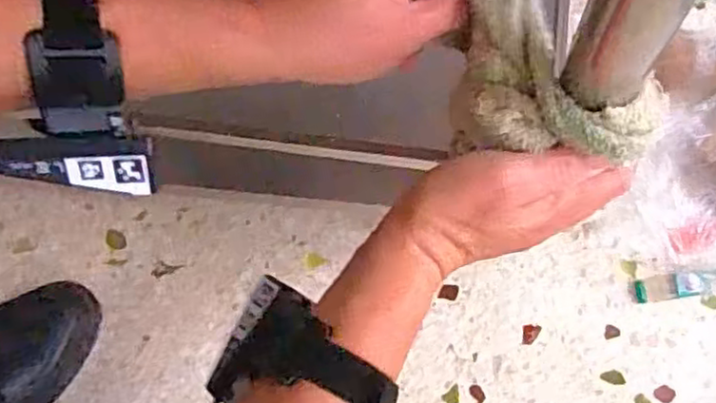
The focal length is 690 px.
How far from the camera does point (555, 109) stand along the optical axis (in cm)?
32.6

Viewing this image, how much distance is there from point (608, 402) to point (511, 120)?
0.36 m

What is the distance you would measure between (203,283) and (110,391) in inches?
4.79

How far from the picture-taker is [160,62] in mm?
330

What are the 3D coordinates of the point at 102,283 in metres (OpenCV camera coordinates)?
(-0.232, 0.077, 0.667)

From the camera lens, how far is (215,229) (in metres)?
0.67

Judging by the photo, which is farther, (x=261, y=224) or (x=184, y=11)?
(x=261, y=224)

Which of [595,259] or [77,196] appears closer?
[595,259]

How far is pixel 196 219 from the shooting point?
0.67 metres

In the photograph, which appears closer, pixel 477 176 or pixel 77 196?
pixel 477 176

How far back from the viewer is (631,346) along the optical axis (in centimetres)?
60.4

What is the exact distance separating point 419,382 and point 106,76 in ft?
1.31

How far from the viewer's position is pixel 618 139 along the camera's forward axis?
12.55 inches

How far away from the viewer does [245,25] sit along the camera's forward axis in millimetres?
335

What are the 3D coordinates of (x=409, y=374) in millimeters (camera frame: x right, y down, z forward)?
(47, 157, 619)

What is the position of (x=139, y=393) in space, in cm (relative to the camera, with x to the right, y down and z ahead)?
(-19.2, 17.2, 63.6)

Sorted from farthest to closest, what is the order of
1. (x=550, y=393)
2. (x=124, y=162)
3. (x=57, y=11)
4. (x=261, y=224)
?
(x=261, y=224) > (x=550, y=393) > (x=124, y=162) > (x=57, y=11)

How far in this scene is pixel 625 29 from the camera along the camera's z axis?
0.898 ft

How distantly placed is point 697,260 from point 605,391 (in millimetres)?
149

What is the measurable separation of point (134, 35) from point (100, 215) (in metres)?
0.40

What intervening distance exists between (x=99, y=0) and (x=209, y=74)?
2.14 inches

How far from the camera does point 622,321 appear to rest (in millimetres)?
610

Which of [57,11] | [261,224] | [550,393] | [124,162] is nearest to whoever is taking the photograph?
[57,11]
